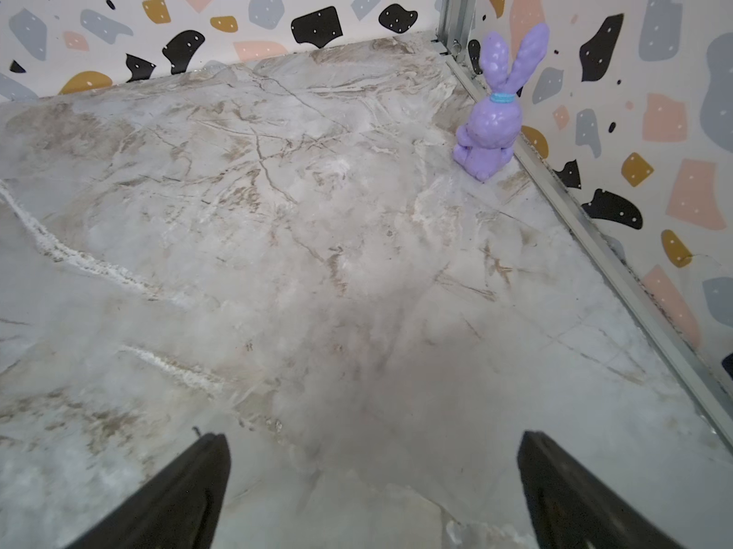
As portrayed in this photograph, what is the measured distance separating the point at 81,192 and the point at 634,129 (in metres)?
0.429

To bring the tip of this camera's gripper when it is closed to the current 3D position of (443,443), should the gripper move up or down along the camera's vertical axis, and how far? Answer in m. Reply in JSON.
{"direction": "down", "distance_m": 0.030}

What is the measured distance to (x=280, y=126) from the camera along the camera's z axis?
11.05 inches

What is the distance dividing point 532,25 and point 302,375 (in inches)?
14.06

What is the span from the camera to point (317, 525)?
0.143 meters

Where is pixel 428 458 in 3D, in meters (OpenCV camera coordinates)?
(0.031, 0.086, 0.153)

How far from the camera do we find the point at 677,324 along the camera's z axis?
227 millimetres

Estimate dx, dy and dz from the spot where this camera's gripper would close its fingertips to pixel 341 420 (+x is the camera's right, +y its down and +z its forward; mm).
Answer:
(-16, 21, 68)

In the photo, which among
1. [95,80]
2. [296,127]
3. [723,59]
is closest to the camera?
[723,59]

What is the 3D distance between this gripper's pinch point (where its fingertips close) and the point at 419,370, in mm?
83

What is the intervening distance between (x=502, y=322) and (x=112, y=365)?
0.229m

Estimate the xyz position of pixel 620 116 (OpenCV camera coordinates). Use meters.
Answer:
(0.198, -0.115, 0.233)

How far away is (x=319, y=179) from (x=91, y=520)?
22.3 cm

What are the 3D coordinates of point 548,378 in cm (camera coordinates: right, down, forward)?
(10.2, 5.4, 16.9)

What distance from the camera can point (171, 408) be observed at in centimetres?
16.9

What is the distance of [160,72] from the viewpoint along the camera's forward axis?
1.164 ft

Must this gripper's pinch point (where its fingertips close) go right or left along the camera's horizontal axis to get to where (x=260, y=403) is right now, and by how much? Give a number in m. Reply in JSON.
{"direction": "left", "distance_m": 0.060}

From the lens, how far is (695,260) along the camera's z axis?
0.686 ft

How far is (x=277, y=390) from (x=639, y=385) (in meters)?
0.200

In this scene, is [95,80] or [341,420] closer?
[341,420]

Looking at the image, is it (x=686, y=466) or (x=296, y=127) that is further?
(x=296, y=127)

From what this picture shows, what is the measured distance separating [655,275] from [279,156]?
0.316 meters

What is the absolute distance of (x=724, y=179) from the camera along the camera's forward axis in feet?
0.605

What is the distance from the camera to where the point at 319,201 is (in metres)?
0.237

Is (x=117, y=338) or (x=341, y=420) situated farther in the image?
(x=117, y=338)

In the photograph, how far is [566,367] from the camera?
172 mm

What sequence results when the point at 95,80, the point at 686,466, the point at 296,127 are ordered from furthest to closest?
the point at 95,80 > the point at 296,127 > the point at 686,466
